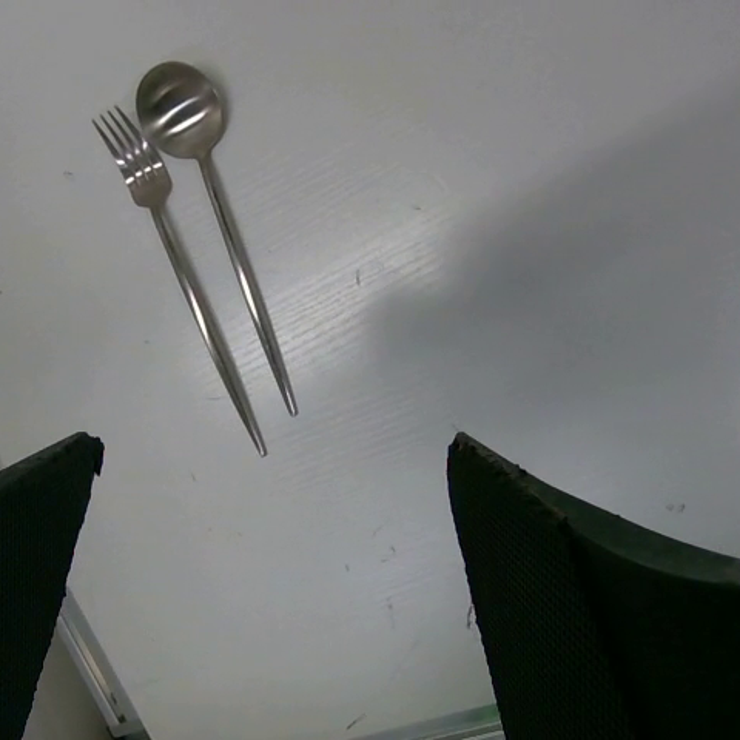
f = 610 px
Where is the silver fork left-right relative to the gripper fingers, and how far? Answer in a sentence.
Compared with the fingertips, the silver fork sits off to the side by 8.7 cm left.

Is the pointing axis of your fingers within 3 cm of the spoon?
no

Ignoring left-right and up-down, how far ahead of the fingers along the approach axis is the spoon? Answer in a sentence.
The remaining forward travel before the fingers are even with the spoon is 24.7 cm.

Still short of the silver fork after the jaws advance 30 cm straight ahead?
no

